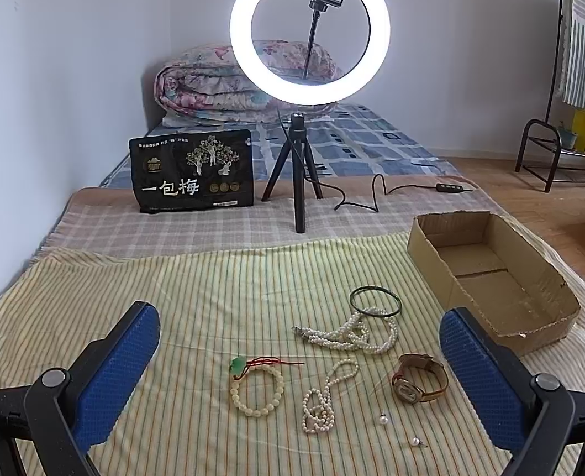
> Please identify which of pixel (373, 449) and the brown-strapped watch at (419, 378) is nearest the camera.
Pixel (373, 449)
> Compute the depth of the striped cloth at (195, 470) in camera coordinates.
246 millimetres
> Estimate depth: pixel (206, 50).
1116 millimetres
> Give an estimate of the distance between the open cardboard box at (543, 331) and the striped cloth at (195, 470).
387 millimetres
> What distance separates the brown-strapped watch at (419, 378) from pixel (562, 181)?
2211 millimetres
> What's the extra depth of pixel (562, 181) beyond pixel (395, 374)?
1396 millimetres
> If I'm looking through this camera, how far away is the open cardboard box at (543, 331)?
301 millimetres
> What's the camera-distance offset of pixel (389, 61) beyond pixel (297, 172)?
1058 millimetres
